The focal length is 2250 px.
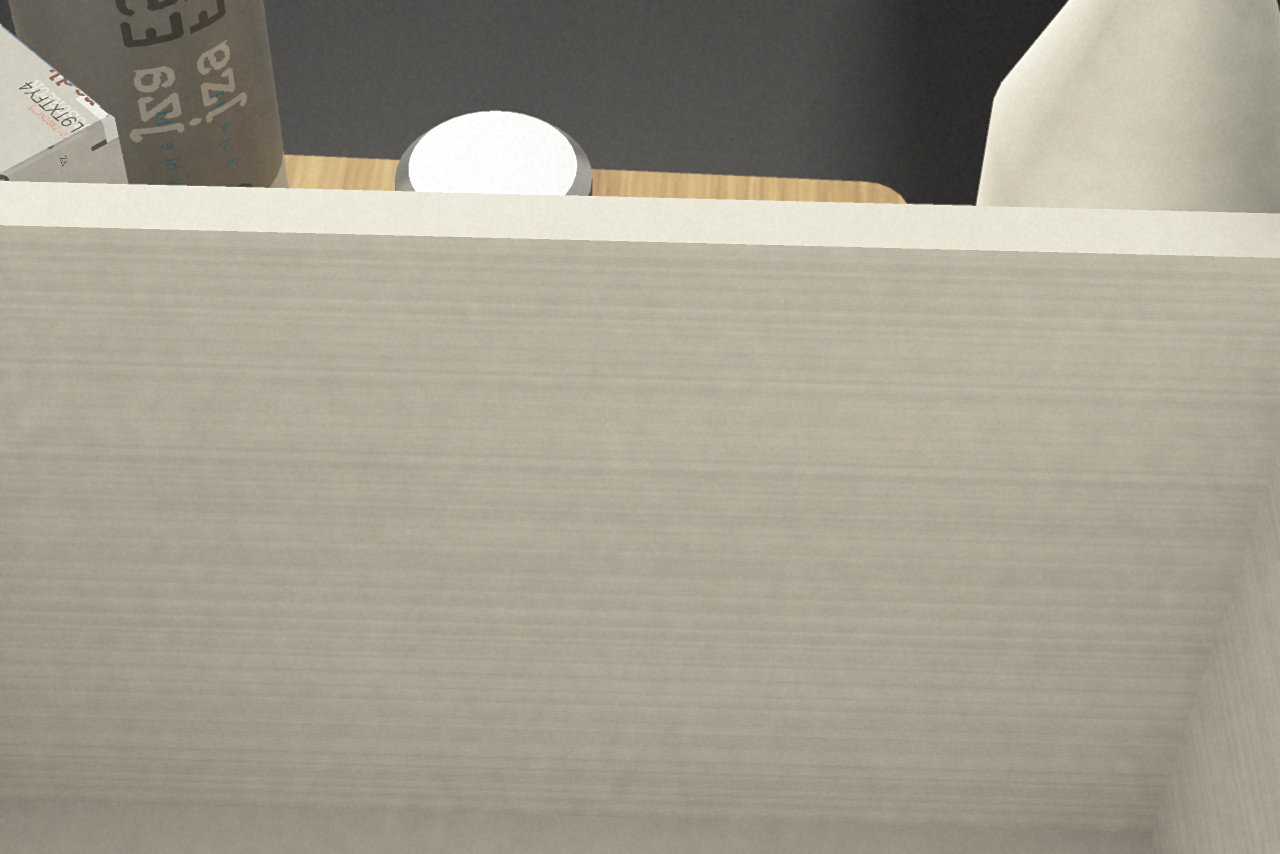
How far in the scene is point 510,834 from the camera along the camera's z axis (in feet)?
2.02

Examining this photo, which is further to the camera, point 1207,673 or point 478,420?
point 1207,673

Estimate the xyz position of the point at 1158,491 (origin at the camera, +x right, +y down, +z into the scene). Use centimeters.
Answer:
(11.8, 1.5, 51.3)

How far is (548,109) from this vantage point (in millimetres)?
2037

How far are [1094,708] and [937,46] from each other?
1595mm

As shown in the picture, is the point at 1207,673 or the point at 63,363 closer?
the point at 63,363

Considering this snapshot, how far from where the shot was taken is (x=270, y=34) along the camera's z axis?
2.10 meters

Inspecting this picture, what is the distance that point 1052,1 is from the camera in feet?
7.06

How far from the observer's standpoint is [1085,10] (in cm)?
50.7

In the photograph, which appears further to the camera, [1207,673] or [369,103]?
[369,103]

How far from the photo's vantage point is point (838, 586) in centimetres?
54.1

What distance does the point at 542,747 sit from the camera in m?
0.59

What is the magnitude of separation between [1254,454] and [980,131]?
155.5 centimetres

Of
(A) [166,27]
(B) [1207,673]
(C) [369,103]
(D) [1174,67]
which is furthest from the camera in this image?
(C) [369,103]

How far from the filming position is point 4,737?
1.962ft

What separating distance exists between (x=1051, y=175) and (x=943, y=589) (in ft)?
0.34

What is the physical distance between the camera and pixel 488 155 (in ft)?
1.99

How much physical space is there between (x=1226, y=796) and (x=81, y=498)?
11.03 inches

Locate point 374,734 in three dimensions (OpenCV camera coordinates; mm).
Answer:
(-70, 81, 593)

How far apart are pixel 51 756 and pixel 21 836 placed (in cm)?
2.7

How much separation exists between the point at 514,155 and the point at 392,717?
0.502 ft

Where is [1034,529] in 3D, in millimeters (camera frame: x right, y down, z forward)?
(92, 24, 524)

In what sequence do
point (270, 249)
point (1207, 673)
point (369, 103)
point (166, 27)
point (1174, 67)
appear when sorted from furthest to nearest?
1. point (369, 103)
2. point (166, 27)
3. point (1207, 673)
4. point (1174, 67)
5. point (270, 249)
